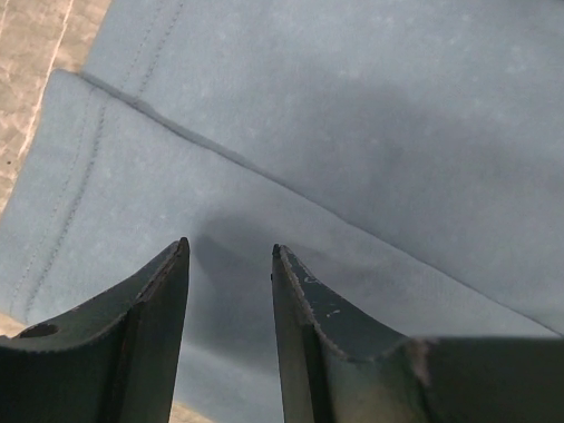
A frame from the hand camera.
depth to the cloth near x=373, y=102:
14.9cm
lateral gap from the gripper to the cloth:
right 4.9cm
